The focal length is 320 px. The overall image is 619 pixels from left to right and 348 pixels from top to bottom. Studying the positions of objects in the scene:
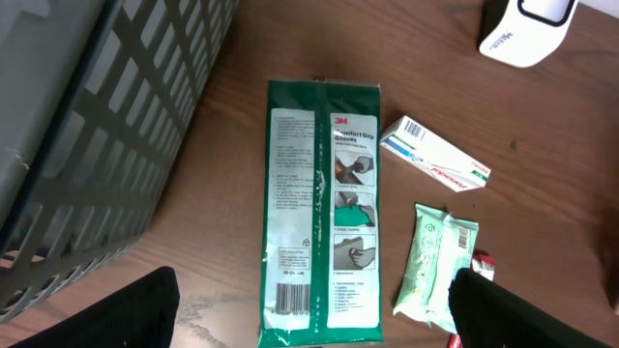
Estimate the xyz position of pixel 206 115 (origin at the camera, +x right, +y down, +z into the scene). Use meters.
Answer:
(-0.121, -0.068, 0.362)

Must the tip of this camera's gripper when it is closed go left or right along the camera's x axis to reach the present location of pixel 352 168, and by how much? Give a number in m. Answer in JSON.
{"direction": "right", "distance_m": 0.048}

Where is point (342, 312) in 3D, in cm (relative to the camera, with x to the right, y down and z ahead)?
(3.4, 15.0, 34.1)

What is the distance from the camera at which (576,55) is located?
0.472 meters

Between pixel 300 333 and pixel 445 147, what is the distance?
259 millimetres

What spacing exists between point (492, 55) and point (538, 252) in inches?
10.84

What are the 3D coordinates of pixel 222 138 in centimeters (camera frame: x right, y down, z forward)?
(-10.2, -4.1, 36.1)

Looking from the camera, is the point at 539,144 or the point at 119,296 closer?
the point at 119,296

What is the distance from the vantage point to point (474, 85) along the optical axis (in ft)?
1.417

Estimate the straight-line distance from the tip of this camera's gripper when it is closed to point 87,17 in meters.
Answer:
0.114

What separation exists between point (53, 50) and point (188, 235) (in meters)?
0.268

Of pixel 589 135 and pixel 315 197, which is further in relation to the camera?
pixel 589 135

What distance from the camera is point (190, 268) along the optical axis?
33.5cm

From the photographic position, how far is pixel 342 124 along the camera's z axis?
14.74 inches

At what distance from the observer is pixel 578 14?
48.5cm

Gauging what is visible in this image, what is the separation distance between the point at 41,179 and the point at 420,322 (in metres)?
0.382

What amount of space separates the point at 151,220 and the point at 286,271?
154 millimetres

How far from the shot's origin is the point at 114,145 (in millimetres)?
162

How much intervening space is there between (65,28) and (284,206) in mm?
266

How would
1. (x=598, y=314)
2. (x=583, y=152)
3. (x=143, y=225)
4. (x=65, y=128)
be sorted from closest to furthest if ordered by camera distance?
(x=65, y=128)
(x=143, y=225)
(x=598, y=314)
(x=583, y=152)

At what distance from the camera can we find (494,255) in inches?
15.68

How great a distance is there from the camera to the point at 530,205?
41.9 cm

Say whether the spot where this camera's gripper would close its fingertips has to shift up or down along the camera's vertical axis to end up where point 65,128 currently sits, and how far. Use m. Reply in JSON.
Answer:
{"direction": "up", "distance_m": 0.051}

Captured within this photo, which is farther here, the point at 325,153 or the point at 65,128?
the point at 325,153

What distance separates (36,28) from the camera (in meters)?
0.095

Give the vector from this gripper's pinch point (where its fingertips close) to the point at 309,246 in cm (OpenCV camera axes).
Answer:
(-0.2, 4.5, 24.8)

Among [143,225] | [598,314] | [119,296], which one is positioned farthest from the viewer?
[598,314]
